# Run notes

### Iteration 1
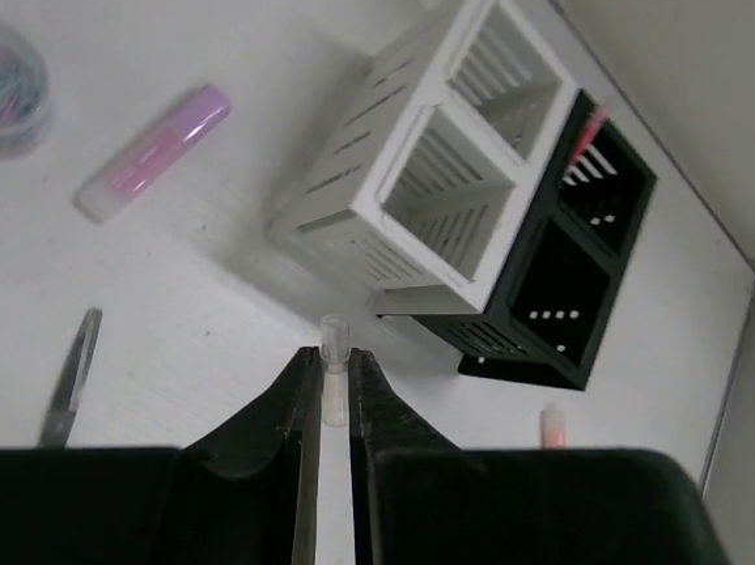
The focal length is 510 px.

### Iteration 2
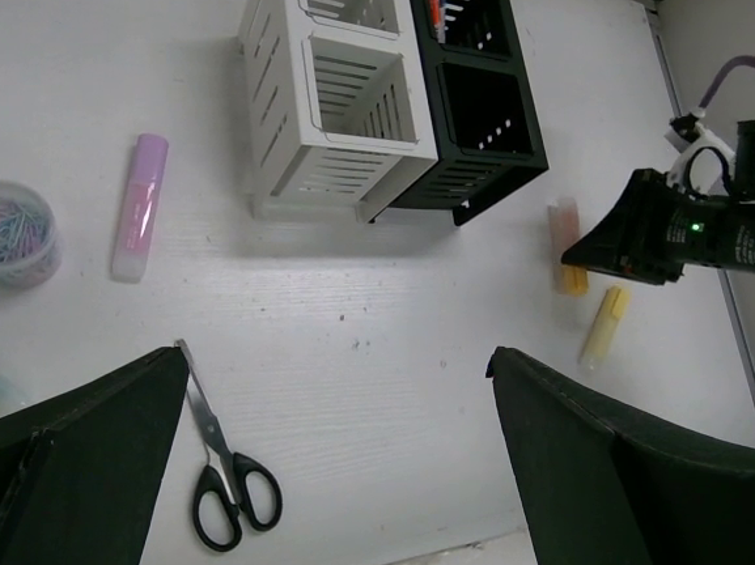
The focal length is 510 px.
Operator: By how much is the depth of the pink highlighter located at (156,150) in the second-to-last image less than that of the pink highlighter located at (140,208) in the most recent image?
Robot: 67 millimetres.
